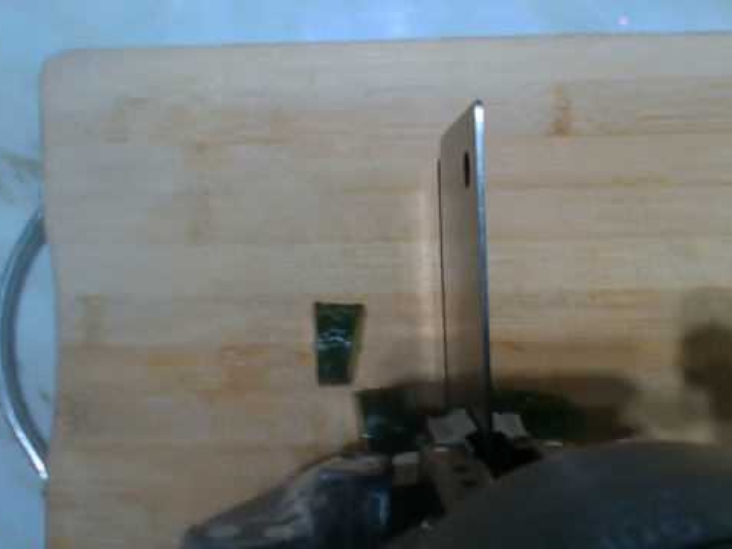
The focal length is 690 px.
(1) Work out how far the spot at pixel (x=427, y=112) is from the spot at pixel (x=138, y=441). Report lengths in centimetres. Number only.
Solution: 17.2
(2) depth of the spot at pixel (x=138, y=441)
Report lengths in centimetres. Number only.
Solution: 27.3
(3) does the spot at pixel (x=427, y=112) exceed 12 cm in distance from the camera
Solution: Yep.
(4) Please tell me the depth of the spot at pixel (x=86, y=478) as seen from the camera. Report lengths in centimetres. Number only.
Solution: 27.4
(5) How far into the scene is the spot at pixel (x=138, y=421), counting from the camera, in centimetres? Number only.
Solution: 27.3
(6) Along the viewing direction, how far away is the spot at pixel (x=171, y=290), in centimetres? Number only.
Solution: 27.1
